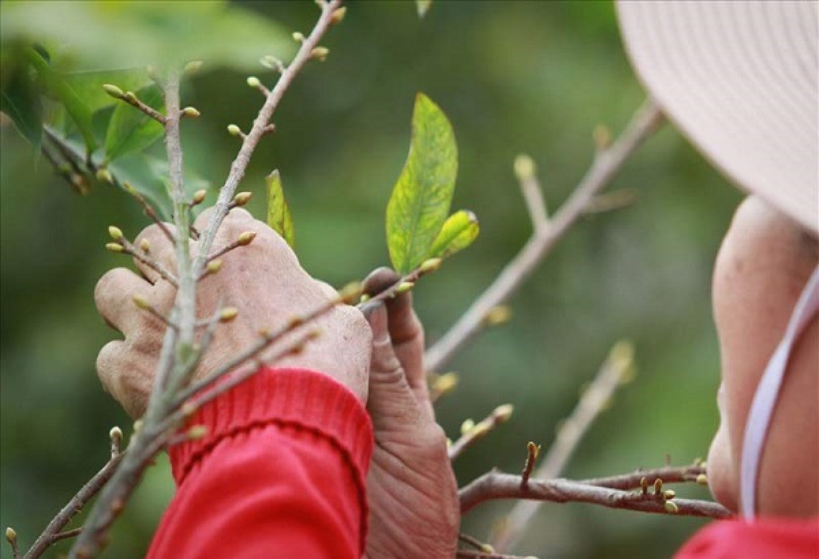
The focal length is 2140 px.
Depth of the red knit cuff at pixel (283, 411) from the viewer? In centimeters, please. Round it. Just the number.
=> 86
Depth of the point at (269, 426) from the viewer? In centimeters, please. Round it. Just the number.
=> 85
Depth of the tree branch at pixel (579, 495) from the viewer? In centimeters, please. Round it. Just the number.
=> 97
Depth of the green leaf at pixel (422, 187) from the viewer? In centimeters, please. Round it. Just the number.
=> 97
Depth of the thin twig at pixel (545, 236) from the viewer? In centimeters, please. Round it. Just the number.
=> 126
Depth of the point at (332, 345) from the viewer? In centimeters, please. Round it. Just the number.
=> 90
